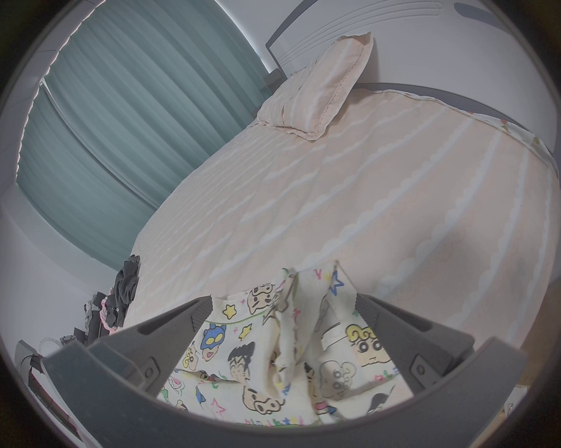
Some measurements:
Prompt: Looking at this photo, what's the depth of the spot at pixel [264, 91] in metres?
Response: 1.161

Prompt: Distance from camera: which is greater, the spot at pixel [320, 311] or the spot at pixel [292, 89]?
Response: spot at pixel [292, 89]

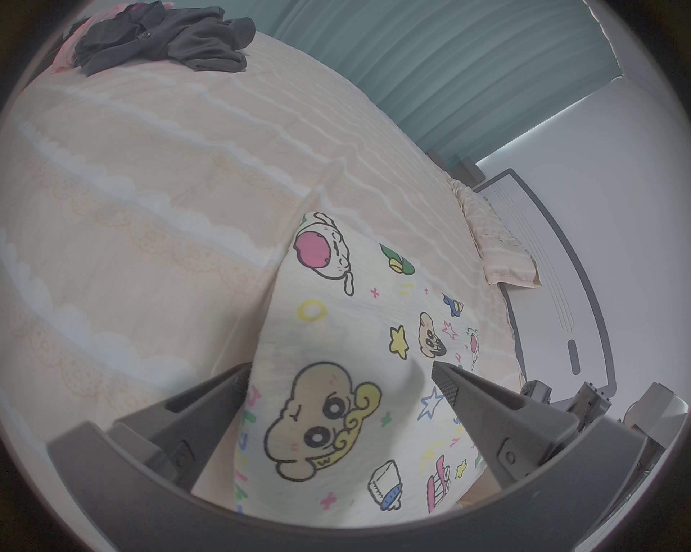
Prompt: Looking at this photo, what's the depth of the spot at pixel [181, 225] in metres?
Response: 0.081

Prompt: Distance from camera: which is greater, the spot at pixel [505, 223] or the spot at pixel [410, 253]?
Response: spot at pixel [505, 223]

